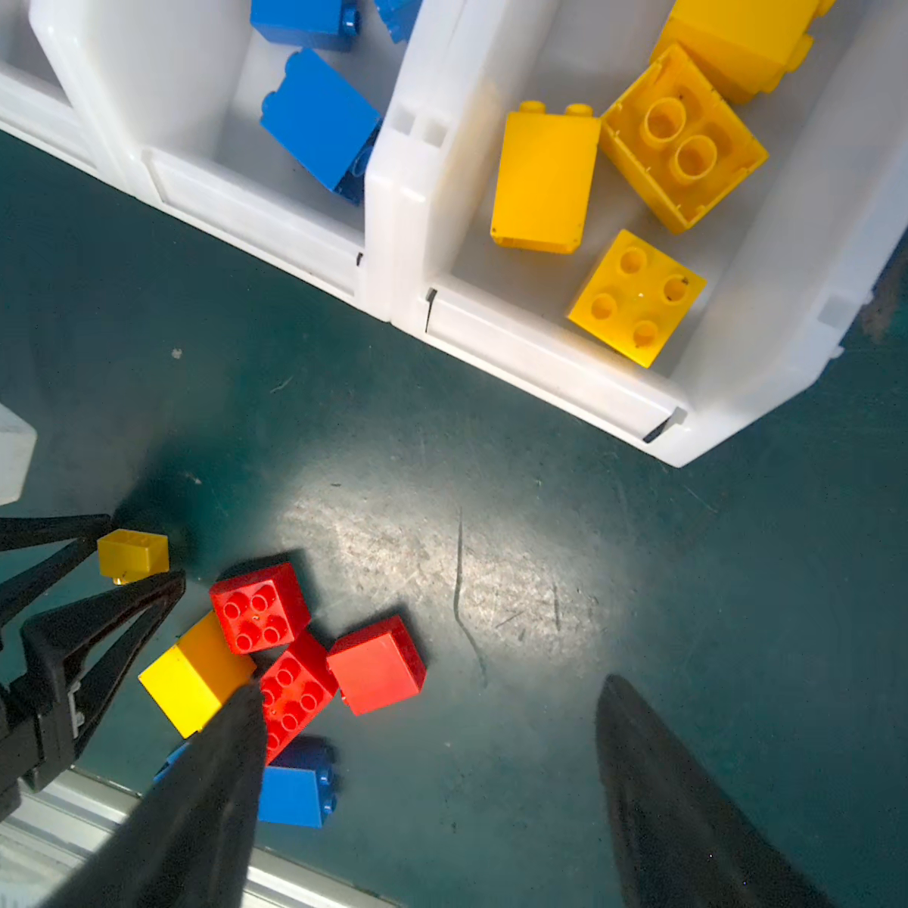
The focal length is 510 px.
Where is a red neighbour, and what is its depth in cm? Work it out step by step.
Pixel: (378, 667)
Edge pixels: (340, 685), (415, 649)
Size in pixels = √((415 − 340)² + (685 − 649)²) = 83 px
Actual size ≈ 4.1 cm
Distance = focal length × actual size ÷ size in pixels = 510 × 4.1 ÷ 83 = 25.2 cm
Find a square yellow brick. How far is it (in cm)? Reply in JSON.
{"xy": [197, 676], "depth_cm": 24.9}
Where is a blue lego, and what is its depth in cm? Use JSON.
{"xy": [318, 115], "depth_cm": 18.9}
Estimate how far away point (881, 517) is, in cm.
20.2
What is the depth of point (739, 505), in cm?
21.3
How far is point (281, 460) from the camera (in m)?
0.255
